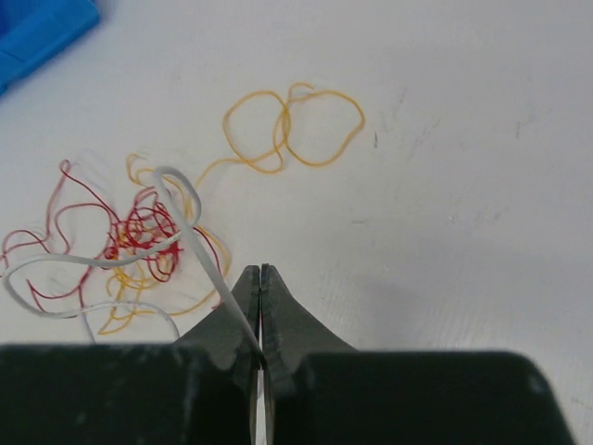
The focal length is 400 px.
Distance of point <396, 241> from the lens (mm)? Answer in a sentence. The distance from the camera to point <396, 241> is 313 mm.
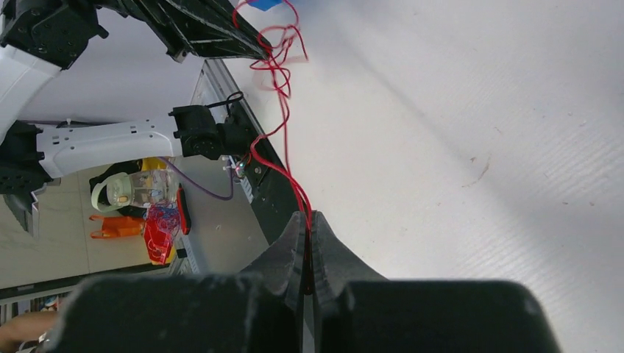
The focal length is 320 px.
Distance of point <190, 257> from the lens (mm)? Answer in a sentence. The distance from the camera to point <190, 257> is 894 mm.
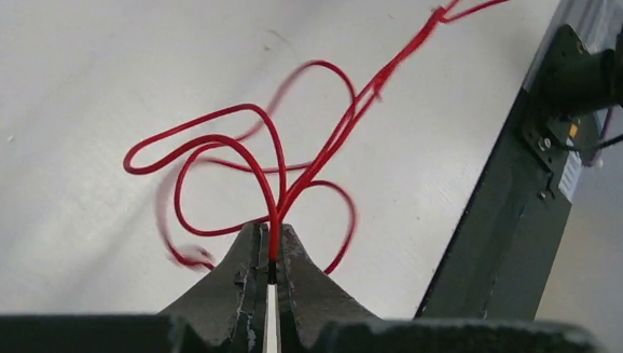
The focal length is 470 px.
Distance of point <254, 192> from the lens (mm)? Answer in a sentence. The distance from the camera to point <254, 192> is 320 mm.
